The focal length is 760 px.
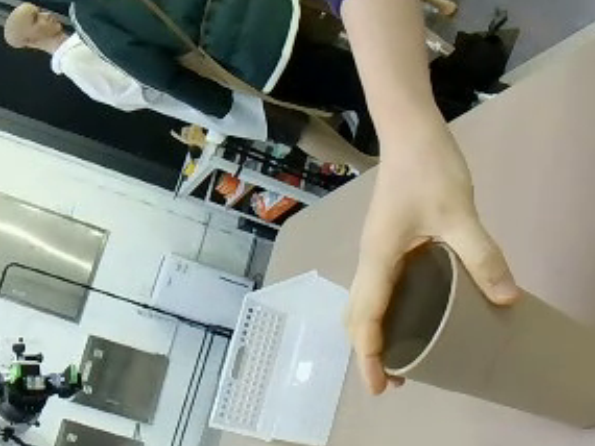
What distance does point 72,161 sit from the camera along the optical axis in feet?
14.191

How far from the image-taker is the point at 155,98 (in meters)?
2.389

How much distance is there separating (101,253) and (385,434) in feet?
12.268

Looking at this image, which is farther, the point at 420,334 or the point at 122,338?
the point at 122,338

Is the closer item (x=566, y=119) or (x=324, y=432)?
(x=566, y=119)

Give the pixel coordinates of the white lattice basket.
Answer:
(276, 361)

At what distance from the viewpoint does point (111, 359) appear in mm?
4159

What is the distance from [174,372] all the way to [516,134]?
12.464 feet

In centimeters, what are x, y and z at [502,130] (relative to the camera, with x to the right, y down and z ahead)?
(20.6, -9.6, 74.5)

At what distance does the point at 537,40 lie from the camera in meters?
2.397

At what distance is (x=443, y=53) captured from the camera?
101.75 inches

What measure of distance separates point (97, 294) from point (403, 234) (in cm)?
398.5

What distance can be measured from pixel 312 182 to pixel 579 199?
2853 mm

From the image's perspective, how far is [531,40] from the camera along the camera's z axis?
242.9 centimetres

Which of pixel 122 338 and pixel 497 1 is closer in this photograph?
pixel 497 1

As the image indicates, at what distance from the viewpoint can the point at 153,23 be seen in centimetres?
207.6

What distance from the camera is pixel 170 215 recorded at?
176.22 inches

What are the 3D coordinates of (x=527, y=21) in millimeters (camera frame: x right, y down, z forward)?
(796, -706, 2494)
